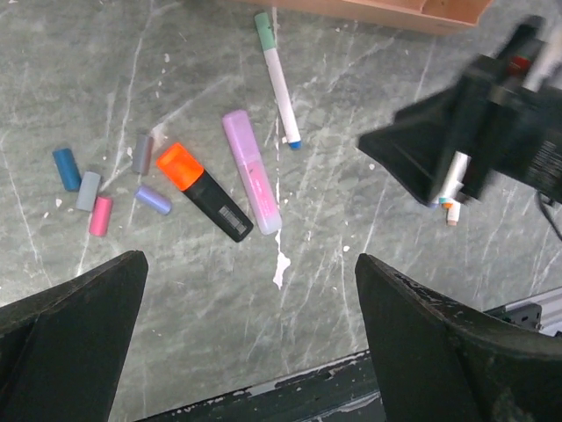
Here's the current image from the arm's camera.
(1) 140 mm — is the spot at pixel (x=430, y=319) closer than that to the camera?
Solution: Yes
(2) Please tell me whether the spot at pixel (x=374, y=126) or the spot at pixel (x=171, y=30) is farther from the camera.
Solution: The spot at pixel (x=374, y=126)
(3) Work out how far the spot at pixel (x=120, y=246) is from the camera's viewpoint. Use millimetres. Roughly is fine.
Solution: 314 mm
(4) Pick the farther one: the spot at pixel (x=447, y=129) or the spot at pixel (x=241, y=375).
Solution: The spot at pixel (x=241, y=375)
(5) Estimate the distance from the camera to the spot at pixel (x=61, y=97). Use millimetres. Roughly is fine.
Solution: 277 mm
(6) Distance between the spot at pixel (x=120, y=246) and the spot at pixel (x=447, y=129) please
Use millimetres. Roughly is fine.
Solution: 264 mm
